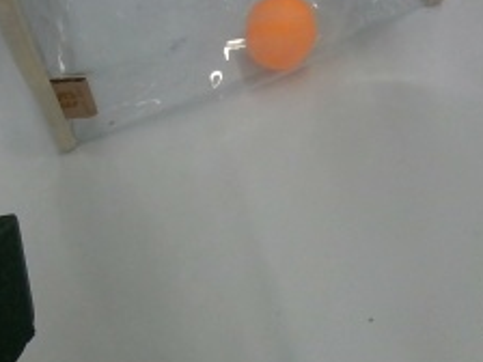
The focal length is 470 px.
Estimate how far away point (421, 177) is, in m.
0.269
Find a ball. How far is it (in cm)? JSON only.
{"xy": [283, 31], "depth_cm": 26.5}
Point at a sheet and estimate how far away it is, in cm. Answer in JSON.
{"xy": [257, 304], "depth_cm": 26.1}
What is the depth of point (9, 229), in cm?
8.0
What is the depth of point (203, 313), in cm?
26.2
